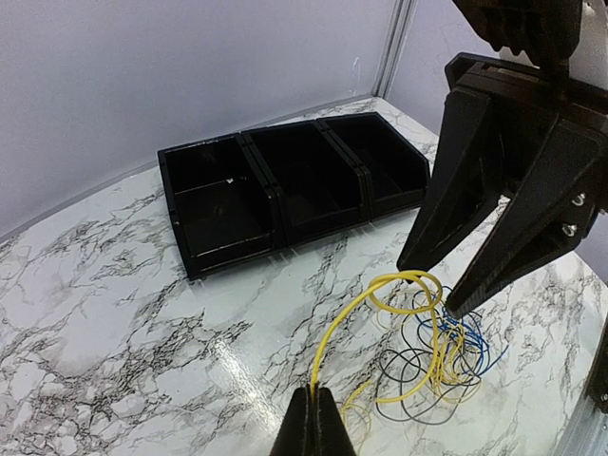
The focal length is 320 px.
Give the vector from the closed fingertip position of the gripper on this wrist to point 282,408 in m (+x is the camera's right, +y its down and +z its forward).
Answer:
(-0.028, 0.121, 0.195)

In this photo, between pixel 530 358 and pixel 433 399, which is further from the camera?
pixel 530 358

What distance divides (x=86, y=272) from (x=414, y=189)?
1.610 feet

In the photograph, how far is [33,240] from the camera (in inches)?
14.19

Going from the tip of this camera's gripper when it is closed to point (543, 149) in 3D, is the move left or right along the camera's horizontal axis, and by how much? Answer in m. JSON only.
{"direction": "right", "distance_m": 0.078}

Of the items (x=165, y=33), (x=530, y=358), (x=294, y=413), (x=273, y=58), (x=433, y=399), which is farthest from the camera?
(x=273, y=58)

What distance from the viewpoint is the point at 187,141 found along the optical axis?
53.3cm

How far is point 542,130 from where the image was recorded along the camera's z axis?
9.6 cm

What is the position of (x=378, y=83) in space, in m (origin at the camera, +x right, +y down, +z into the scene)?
(0.176, -0.388, 0.751)

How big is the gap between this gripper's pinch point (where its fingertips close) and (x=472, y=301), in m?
0.065

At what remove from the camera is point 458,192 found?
0.371 ft

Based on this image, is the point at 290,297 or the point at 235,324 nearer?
the point at 235,324

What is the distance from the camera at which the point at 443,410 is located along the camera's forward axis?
298 millimetres

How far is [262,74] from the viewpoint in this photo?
53.6cm

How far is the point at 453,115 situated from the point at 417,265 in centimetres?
6.2

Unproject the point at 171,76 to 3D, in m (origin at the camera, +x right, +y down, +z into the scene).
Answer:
(-0.216, -0.246, 0.427)

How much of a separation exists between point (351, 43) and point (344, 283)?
527 millimetres

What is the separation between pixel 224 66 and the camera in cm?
47.7

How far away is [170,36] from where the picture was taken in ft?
1.246

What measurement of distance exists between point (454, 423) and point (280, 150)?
1.444 feet

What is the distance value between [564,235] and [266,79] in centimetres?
56.4

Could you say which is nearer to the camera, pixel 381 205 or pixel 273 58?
pixel 381 205

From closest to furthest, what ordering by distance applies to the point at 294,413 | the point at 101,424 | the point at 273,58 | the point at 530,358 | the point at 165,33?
1. the point at 294,413
2. the point at 101,424
3. the point at 530,358
4. the point at 165,33
5. the point at 273,58

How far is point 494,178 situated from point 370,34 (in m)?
0.652

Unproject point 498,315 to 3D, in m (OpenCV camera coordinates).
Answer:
(0.260, 0.113, 0.382)

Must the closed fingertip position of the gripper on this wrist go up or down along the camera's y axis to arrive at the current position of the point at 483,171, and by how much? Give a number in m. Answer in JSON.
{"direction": "up", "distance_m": 0.080}

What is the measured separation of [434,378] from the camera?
0.322 m
